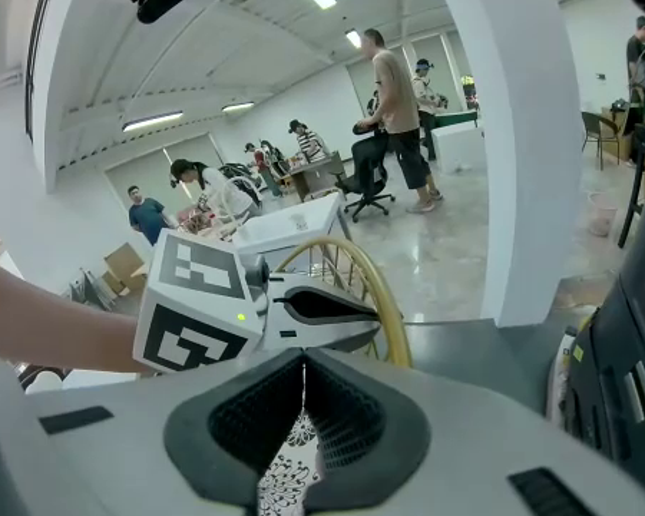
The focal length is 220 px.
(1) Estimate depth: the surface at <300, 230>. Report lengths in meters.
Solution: 0.970 meters
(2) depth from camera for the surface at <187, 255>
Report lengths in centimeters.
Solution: 12.6 centimeters
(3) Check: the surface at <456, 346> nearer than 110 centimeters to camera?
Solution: yep
